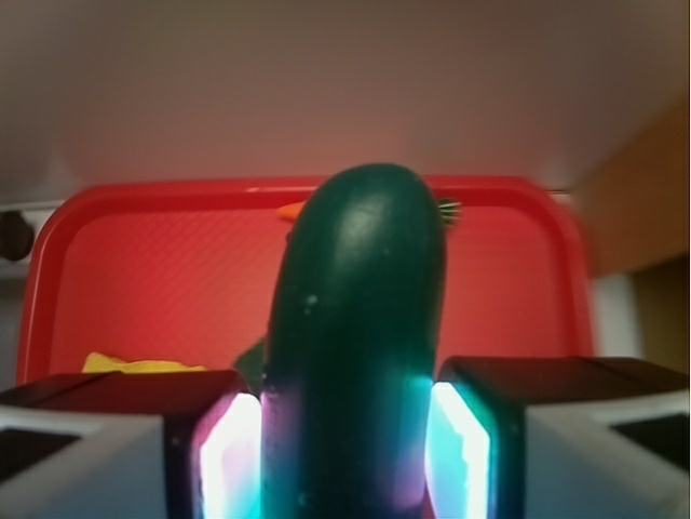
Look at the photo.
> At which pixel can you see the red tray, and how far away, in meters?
(131,271), 0.281 m
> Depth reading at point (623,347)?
Roughly 0.256 m
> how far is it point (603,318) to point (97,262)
Roughly 0.403 m
